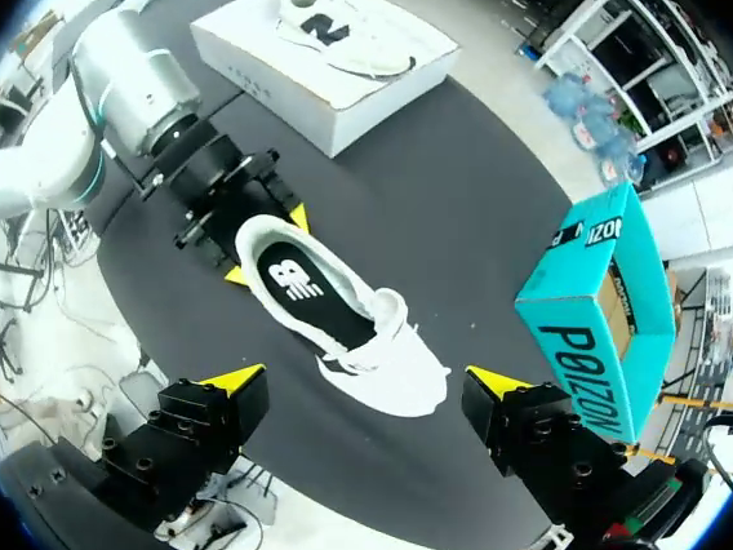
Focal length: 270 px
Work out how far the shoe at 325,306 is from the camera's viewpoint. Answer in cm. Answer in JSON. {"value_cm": 29.9}
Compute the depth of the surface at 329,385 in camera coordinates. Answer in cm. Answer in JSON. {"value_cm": 32.3}
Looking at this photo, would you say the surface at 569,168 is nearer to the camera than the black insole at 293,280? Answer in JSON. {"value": false}
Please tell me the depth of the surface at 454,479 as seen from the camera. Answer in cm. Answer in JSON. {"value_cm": 33.7}
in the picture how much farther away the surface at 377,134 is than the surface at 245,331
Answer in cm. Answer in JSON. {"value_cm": 5.9}
